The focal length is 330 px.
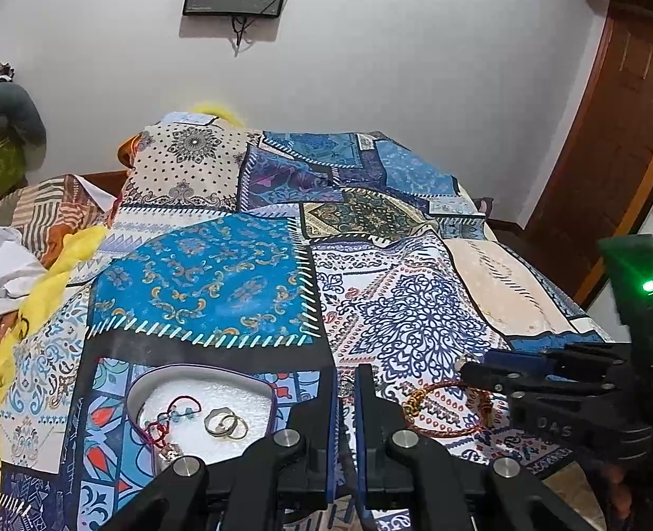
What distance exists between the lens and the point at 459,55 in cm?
130.2

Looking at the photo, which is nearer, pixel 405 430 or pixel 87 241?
pixel 405 430

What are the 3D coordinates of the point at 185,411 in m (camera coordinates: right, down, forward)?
(-0.092, 0.091, 0.180)

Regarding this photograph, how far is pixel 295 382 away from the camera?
0.241 meters

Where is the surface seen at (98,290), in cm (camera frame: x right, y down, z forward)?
(-21.6, 1.8, 25.3)

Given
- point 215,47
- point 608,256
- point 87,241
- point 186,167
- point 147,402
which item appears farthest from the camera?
point 215,47

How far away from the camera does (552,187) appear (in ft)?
5.838

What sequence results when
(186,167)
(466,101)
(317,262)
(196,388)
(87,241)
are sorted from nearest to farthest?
(196,388) → (317,262) → (87,241) → (186,167) → (466,101)

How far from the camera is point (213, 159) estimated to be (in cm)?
57.3

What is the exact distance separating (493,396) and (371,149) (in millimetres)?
748

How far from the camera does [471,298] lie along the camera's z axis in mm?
320

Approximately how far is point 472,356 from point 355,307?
0.118 m

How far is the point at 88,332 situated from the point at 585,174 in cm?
227.1

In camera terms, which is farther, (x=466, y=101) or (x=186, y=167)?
(x=466, y=101)

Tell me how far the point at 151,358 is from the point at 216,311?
7.9 centimetres

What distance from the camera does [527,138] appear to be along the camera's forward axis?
1.681 meters

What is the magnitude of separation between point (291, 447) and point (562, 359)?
20.1 cm

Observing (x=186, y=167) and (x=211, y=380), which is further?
(x=186, y=167)

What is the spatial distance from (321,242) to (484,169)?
1806 mm

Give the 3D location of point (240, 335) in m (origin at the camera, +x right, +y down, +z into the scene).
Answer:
(-0.076, 0.059, 0.272)

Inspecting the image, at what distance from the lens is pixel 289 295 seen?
311mm

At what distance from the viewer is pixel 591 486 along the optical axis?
0.379 feet

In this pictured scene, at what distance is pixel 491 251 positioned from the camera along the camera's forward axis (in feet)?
1.517
